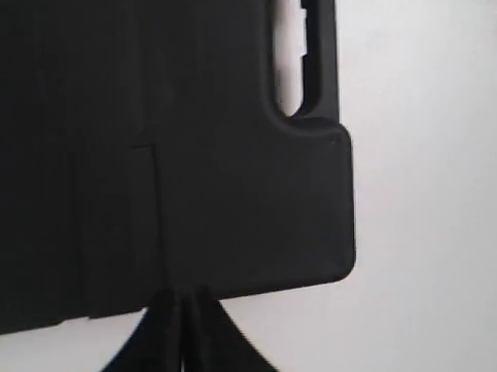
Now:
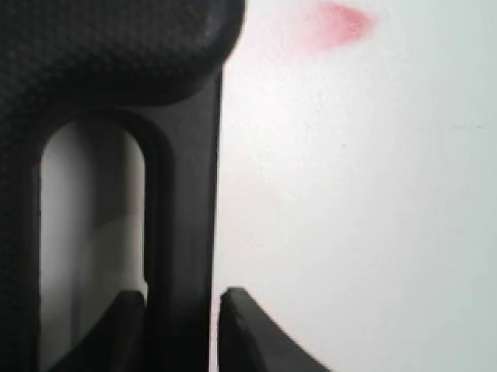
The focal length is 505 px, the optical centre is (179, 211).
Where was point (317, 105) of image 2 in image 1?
out of view
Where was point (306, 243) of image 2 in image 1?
out of view
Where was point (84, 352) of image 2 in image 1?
on the gripper
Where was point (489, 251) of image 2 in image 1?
out of view
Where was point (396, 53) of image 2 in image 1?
out of view
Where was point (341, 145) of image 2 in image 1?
out of view
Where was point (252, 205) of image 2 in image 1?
out of view
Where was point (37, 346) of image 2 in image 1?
on the gripper
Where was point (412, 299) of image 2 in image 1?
out of view
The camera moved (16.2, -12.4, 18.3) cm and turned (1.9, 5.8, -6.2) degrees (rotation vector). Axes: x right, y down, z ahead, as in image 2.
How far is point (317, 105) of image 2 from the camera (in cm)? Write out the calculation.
Match in image 1: out of view, so can't triangulate
Estimated depth ≈ 15.1 cm
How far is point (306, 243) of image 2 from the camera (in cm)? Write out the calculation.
Match in image 1: out of view, so can't triangulate
Estimated depth ≈ 15.6 cm
